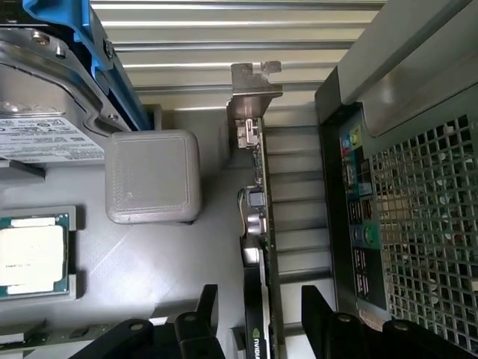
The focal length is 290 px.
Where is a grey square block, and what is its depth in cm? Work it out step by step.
Position in the image: (152, 176)
Edge pixels: (105, 178), (199, 174)
Span in pixels = √((199 - 105)² + (178 - 174)²) = 94 px
Actual span ≈ 2.8 cm
Distance = focal length × actual span / span in pixels = 290 × 2.8 / 94 = 8.6 cm
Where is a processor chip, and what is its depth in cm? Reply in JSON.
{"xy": [30, 253], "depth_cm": 19.4}
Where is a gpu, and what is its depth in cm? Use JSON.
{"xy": [258, 217], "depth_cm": 15.4}
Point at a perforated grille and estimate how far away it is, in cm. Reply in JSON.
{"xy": [430, 239], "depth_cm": 14.2}
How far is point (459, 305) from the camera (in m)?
0.127
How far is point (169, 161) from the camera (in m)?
0.087
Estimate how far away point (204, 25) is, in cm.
25.8
